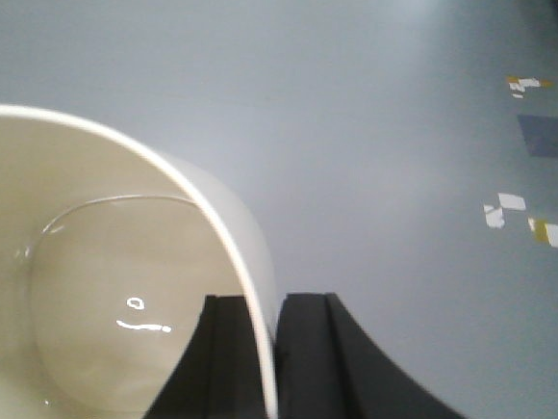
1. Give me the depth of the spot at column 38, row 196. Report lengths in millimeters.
148 mm
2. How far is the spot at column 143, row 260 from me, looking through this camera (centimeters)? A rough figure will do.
18 cm
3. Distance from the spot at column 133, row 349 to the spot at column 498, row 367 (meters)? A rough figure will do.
1.14 m
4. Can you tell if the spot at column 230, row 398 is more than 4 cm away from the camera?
Yep
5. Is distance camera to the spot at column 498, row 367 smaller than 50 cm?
Nope
